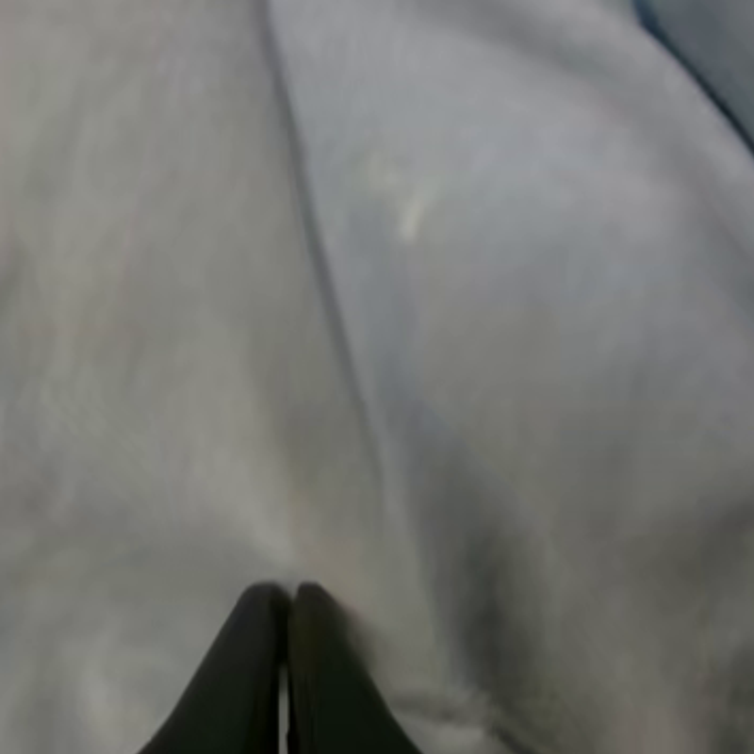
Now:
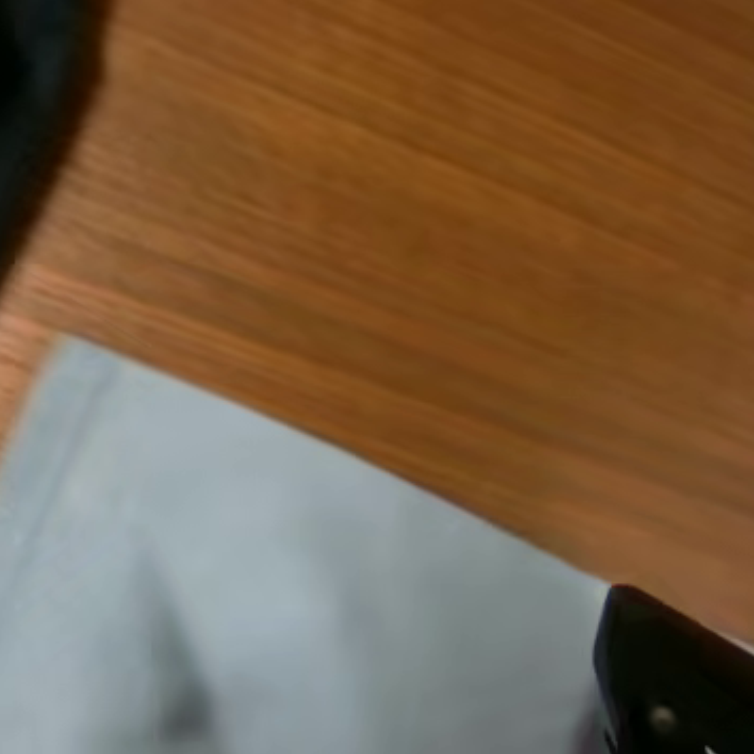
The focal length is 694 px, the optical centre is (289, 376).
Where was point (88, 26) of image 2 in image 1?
out of view
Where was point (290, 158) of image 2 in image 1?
out of view
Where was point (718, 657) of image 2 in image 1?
on the gripper
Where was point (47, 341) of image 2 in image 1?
out of view
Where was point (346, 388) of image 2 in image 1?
out of view
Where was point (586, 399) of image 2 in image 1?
out of view
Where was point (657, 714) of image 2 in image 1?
on the gripper
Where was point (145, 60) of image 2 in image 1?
out of view
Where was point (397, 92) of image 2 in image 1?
out of view
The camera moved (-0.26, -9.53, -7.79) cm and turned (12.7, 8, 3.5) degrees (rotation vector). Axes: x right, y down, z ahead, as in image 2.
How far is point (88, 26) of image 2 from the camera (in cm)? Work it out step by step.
Same point in image 1: out of view, so can't triangulate
Depth by eye ≈ 18.6 cm
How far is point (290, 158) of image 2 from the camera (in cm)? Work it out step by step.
Same point in image 1: out of view, so can't triangulate
Depth by eye ≈ 19.1 cm
